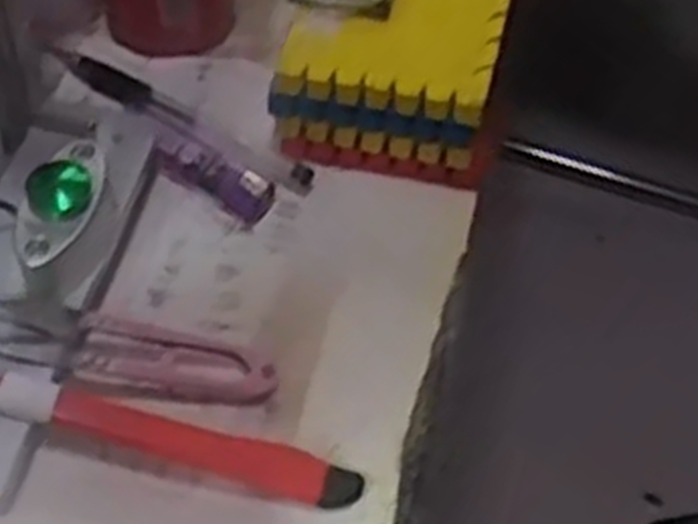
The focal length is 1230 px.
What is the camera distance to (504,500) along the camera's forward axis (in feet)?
5.777

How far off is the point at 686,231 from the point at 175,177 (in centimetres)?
103.5

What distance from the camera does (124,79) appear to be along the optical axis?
51.3 centimetres

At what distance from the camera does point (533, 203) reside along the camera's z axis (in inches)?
56.76

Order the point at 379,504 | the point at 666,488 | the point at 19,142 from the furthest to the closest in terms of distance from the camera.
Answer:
the point at 666,488
the point at 19,142
the point at 379,504

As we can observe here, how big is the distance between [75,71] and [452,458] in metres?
1.301

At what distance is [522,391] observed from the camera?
167.4cm

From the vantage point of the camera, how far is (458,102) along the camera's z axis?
1.507 ft

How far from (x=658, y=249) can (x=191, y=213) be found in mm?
1069

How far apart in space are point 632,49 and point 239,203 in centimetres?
93.9

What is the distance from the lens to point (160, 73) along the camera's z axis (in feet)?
1.716

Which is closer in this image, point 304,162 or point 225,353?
point 225,353

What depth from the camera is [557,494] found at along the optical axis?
1741 mm

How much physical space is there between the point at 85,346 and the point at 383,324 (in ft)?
0.354

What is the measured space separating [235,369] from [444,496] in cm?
137.3

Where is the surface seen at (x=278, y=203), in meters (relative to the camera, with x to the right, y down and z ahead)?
(-0.028, -0.023, 0.487)

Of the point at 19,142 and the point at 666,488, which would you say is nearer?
the point at 19,142

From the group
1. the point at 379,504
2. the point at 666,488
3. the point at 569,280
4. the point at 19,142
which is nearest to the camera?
the point at 379,504

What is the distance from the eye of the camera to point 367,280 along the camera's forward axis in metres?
0.466

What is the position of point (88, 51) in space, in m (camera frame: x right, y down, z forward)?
(-0.114, -0.092, 0.525)

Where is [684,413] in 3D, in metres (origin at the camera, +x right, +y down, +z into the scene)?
(0.426, 0.191, 1.653)

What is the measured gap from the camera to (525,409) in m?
1.689

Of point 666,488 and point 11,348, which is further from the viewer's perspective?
point 666,488
